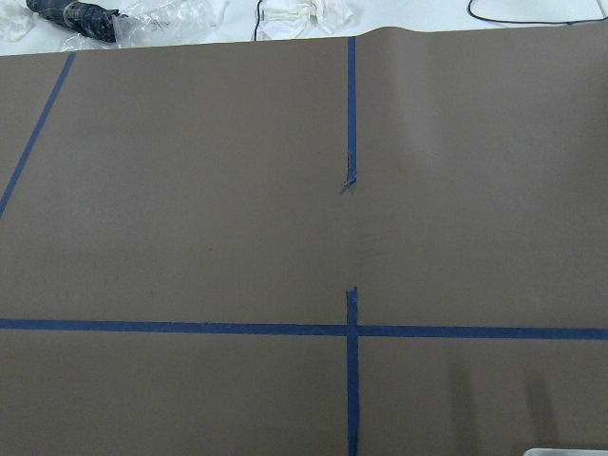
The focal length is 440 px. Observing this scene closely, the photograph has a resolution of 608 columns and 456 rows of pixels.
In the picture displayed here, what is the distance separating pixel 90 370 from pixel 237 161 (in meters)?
0.26

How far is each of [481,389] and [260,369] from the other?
0.18 meters

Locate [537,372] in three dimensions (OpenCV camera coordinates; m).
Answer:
(0.191, 0.117, 0.362)

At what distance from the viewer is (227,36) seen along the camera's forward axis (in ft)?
2.54

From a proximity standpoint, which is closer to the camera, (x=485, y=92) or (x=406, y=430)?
(x=406, y=430)

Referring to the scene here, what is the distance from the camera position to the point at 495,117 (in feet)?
1.63

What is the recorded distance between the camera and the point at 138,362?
1.318 feet

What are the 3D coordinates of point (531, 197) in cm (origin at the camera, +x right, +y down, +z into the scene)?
(22.8, -3.4, 44.3)

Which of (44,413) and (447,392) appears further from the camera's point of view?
(44,413)

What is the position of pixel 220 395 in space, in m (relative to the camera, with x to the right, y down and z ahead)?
(-0.072, 0.142, 0.380)

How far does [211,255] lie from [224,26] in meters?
0.52

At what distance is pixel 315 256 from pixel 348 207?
0.215 feet

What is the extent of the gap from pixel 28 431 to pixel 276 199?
31.0 centimetres

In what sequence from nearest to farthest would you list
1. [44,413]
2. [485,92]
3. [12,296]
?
[44,413] < [12,296] < [485,92]

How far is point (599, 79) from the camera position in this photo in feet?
1.67

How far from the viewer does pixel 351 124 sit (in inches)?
20.29

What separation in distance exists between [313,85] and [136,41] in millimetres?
414

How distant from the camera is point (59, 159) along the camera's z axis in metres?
0.54

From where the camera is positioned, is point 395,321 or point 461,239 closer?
point 395,321

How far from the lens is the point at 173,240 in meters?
0.46

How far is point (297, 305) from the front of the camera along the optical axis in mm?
413

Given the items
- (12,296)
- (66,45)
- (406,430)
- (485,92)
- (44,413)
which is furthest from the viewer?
(66,45)

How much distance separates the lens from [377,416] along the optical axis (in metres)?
0.36
